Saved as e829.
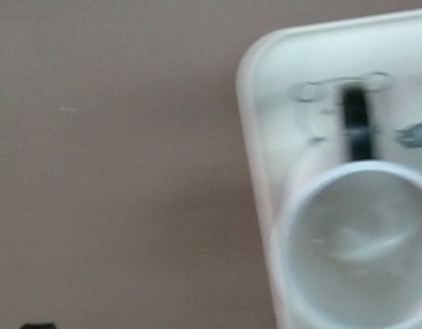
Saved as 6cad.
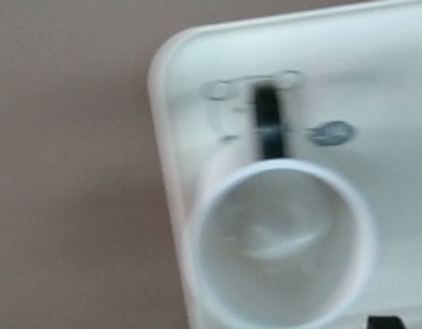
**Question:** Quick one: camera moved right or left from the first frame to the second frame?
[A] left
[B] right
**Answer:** B

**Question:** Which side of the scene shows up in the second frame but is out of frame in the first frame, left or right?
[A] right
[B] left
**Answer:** A

